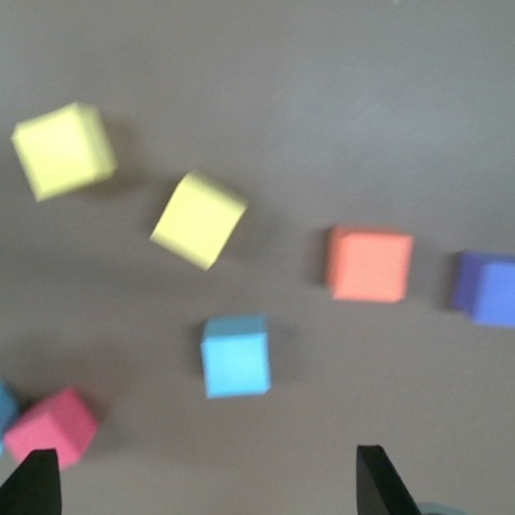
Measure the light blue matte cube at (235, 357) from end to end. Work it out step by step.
Physical size ≈ 8.1 cm
Edge pixels: (232, 317), (238, 395)
Size in the image = √((238 − 232)² + (395 − 317)²) = 78 px
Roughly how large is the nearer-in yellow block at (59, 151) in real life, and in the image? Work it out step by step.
Physical size ≈ 8.5 cm
Edge pixels: (22, 166), (105, 134)
Size in the image = √((105 − 22)² + (166 − 134)²) = 89 px
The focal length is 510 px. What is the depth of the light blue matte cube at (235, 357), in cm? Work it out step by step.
Distance from the camera = focal length × physical size / size in the image = 510 × 8.1 / 78 = 53.0 cm
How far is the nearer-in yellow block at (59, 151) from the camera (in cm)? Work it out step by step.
Distance from the camera = focal length × physical size / size in the image = 510 × 8.5 / 89 = 48.7 cm
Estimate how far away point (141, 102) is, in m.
0.495
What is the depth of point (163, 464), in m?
0.591
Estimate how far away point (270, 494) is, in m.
0.594
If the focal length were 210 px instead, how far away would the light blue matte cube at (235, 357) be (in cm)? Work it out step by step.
Distance from the camera = focal length × physical size / size in the image = 210 × 8.1 / 78 = 21.8 cm
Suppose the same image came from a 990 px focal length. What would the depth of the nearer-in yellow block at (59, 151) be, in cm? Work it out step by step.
Distance from the camera = focal length × physical size / size in the image = 990 × 8.5 / 89 = 94.6 cm
